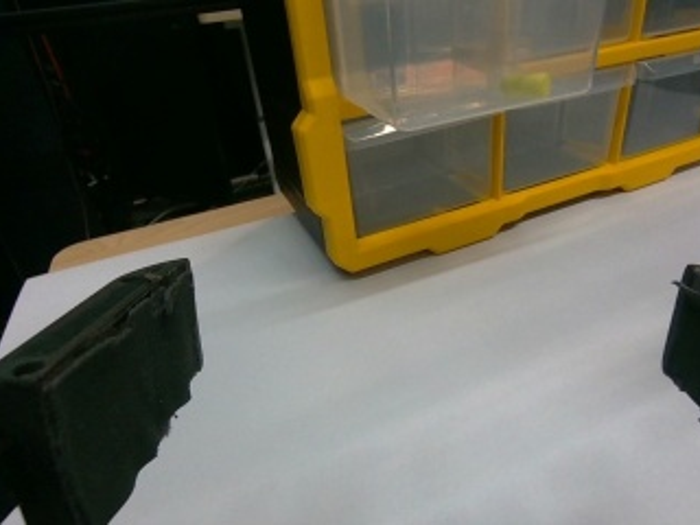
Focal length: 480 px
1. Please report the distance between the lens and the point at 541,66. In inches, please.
Approx. 9.1 inches
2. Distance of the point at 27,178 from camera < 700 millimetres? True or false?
False
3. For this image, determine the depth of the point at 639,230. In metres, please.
Approx. 0.340 metres
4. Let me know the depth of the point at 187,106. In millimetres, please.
Approx. 1605 millimetres
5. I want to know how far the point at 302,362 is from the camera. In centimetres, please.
Approx. 26.8 centimetres
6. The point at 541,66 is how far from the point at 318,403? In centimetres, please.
Approx. 20.4 centimetres
